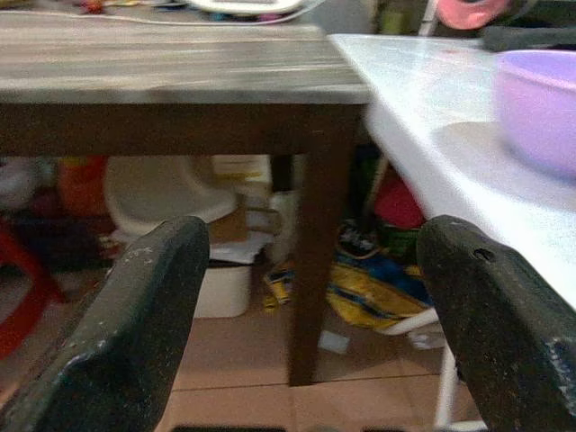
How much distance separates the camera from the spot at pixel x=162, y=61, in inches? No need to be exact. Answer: Depth: 18 in.
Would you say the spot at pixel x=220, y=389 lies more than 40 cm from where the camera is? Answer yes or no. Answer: yes
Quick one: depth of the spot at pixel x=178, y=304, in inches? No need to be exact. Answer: Roughly 3 in from the viewpoint.
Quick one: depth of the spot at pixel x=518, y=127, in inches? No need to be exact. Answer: It's about 10 in away.
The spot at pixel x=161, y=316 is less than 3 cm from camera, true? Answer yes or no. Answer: no
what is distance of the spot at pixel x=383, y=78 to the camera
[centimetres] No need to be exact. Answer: Maybe 44 cm.
